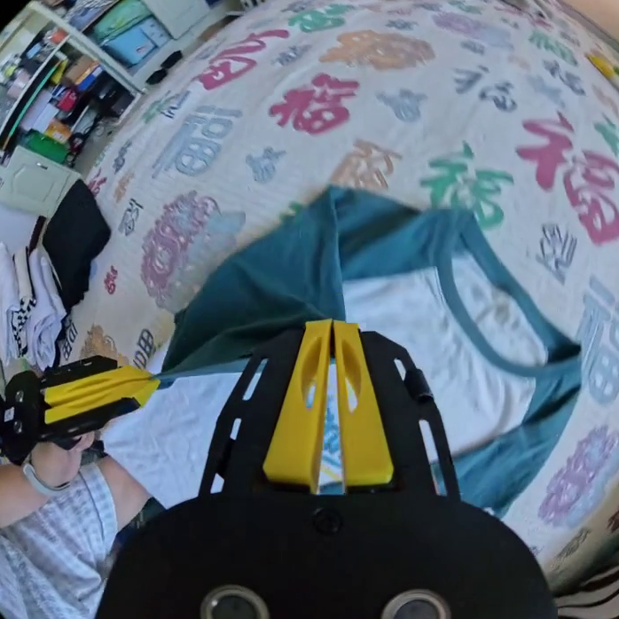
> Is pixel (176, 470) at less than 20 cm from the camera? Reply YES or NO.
NO
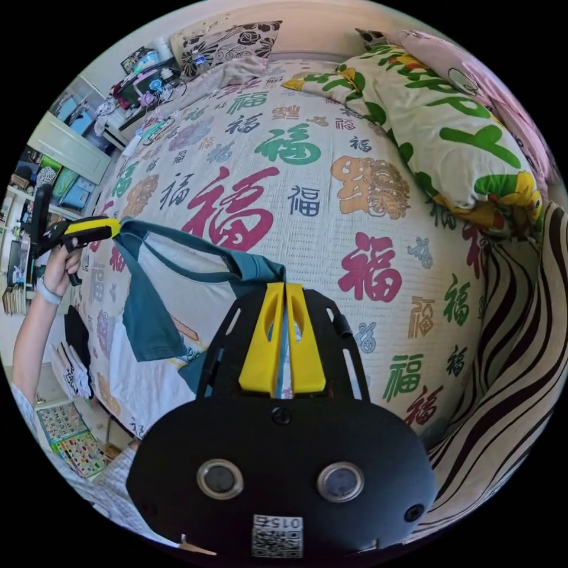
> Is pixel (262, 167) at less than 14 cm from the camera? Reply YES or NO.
NO
